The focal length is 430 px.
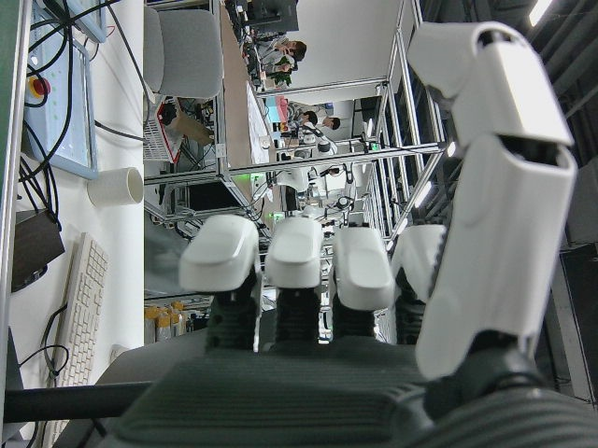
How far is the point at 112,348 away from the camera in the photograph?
0.971 m

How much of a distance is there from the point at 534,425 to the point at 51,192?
0.885 meters

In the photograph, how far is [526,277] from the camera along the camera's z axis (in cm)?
10.0

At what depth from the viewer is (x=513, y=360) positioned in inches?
3.90

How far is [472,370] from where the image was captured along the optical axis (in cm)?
10.3

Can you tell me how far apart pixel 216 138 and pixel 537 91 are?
2242mm

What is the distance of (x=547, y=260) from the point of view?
0.339 ft

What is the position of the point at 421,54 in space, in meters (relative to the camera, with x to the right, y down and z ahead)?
(0.052, -0.073, 0.184)

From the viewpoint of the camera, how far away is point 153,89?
67.77 inches

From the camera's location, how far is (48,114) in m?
0.768

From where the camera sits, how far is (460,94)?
15.5 centimetres

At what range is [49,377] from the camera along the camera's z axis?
2.435ft

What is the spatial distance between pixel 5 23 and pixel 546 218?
41.0cm

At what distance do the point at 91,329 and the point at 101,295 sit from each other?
82 mm

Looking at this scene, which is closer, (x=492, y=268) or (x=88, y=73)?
(x=492, y=268)

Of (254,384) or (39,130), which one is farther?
(39,130)

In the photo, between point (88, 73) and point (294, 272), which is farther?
point (88, 73)

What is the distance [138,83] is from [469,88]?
1.311 m

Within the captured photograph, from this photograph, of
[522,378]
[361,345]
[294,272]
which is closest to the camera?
[522,378]

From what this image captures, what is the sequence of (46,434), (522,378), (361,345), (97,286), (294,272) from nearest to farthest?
(522,378) → (361,345) → (294,272) → (46,434) → (97,286)

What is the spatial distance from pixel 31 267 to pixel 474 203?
0.711m

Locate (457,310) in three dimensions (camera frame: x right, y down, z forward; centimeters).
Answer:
(3.9, 2.1, 10.9)

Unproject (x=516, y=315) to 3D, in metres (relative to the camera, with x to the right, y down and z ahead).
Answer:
(0.050, 0.021, 0.101)
